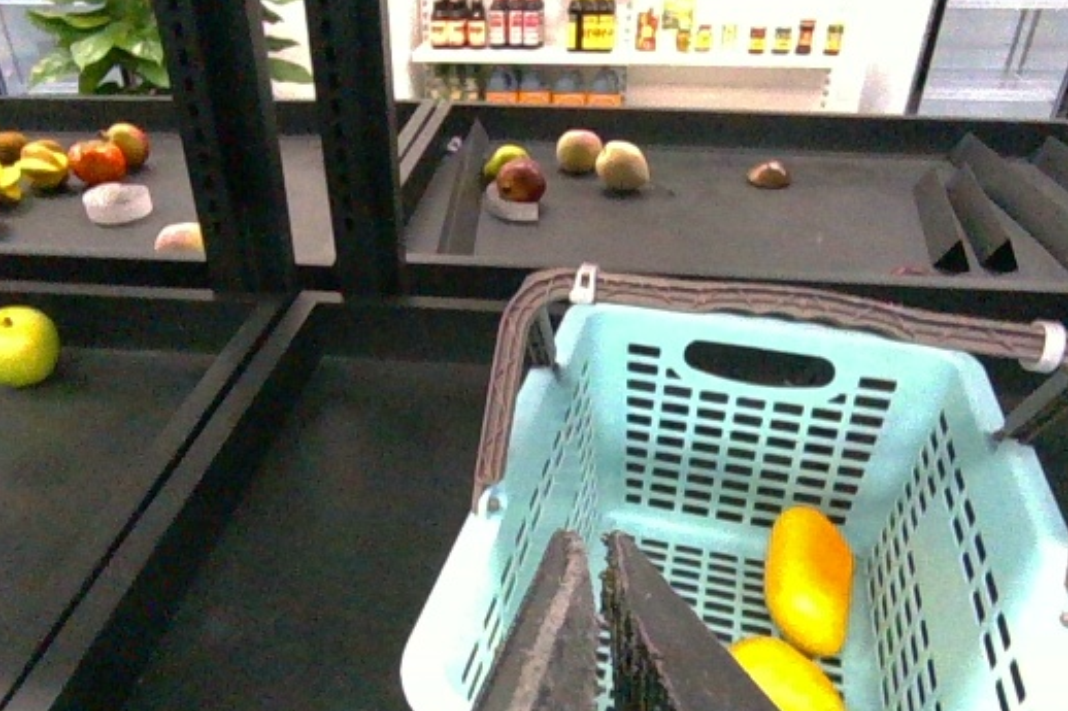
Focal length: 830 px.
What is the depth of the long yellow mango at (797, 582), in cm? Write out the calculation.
Actual size ≈ 5.8 cm
Opposite edges: (765, 582), (852, 582)
Size in pixels = 852 - 765 = 87 px
Depth = focal length · actual size / size in pixels = 830 · 5.8 / 87 = 55.3 cm
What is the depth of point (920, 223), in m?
1.281
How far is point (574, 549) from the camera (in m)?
0.088
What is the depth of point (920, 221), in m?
1.281
